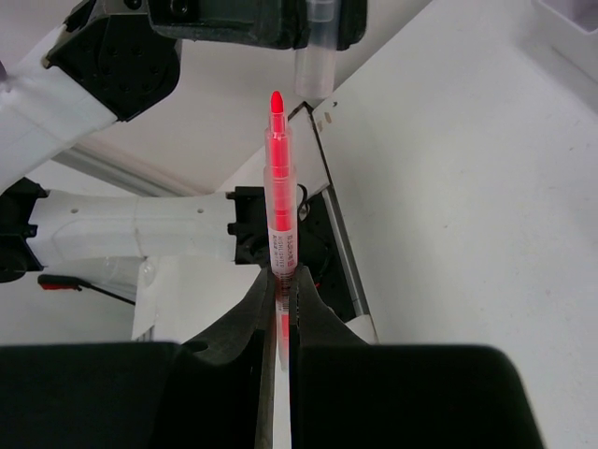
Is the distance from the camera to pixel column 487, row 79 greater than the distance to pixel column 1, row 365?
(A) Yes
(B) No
(A)

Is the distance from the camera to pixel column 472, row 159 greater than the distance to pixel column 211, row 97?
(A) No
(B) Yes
(A)

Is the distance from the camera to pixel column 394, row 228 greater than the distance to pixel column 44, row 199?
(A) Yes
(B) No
(A)

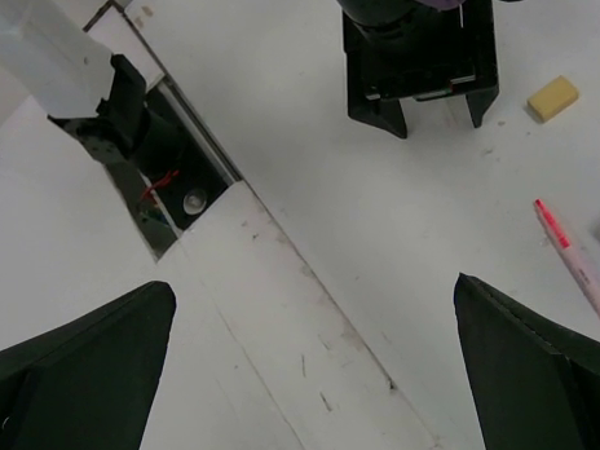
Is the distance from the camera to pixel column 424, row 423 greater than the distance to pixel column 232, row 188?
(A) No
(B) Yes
(A)

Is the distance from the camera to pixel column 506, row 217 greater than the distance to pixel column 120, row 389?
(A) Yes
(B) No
(A)

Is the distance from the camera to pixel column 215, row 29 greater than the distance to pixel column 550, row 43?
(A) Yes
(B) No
(A)

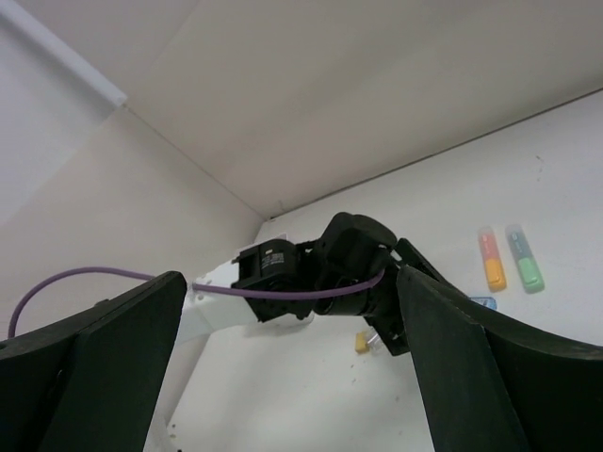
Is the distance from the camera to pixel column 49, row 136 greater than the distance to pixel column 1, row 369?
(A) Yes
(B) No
(A)

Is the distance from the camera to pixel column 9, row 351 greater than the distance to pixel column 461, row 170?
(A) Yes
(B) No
(B)

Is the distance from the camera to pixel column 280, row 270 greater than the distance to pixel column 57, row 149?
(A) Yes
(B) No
(B)

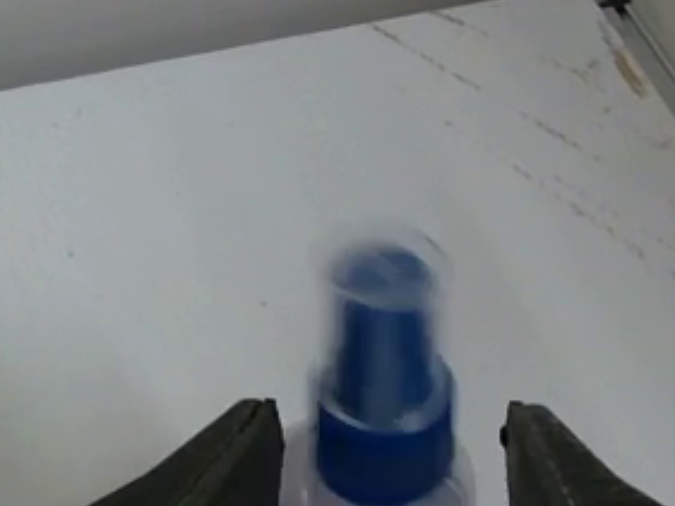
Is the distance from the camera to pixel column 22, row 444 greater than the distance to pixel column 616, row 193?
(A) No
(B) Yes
(A)

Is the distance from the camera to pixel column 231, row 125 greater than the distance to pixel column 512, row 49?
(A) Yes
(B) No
(B)

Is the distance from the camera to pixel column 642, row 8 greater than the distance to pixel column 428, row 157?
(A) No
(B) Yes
(B)

